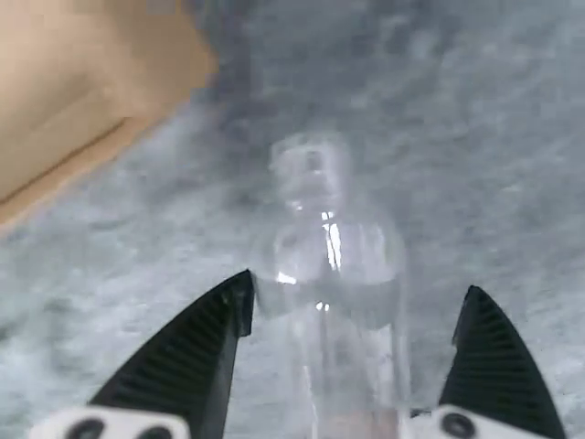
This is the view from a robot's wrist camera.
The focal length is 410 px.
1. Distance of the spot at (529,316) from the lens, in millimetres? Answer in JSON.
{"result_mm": 151}
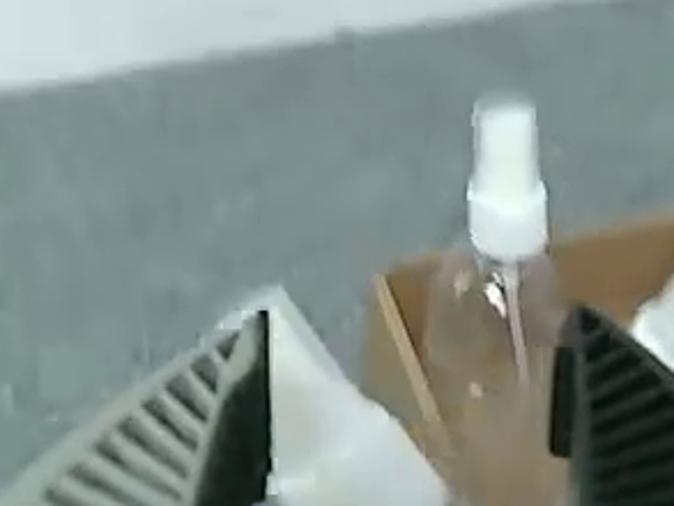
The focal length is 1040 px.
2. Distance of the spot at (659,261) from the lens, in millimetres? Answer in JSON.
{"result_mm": 388}
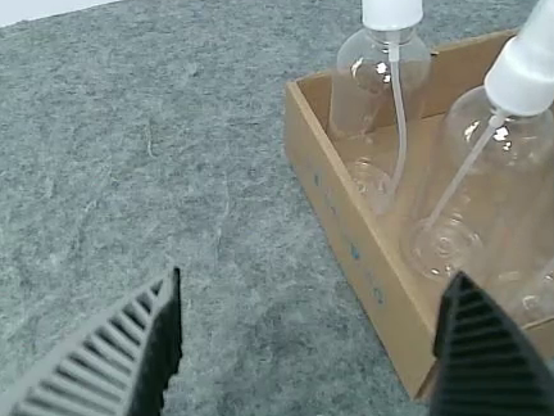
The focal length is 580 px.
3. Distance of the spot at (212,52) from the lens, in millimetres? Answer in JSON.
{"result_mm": 405}
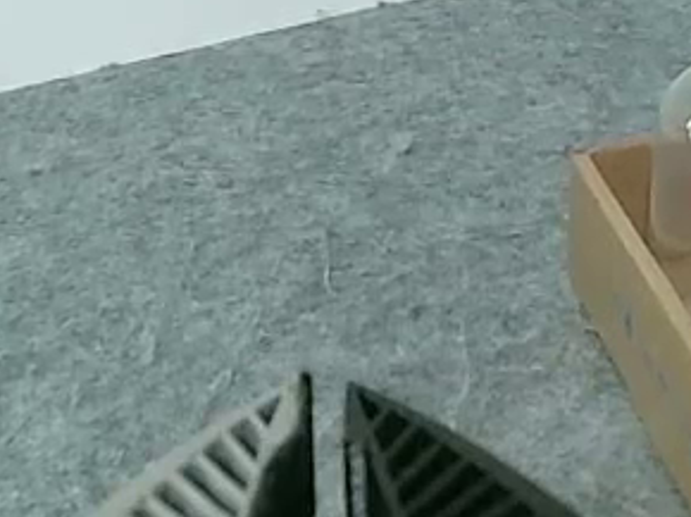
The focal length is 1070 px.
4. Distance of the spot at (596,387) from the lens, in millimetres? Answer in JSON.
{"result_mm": 326}
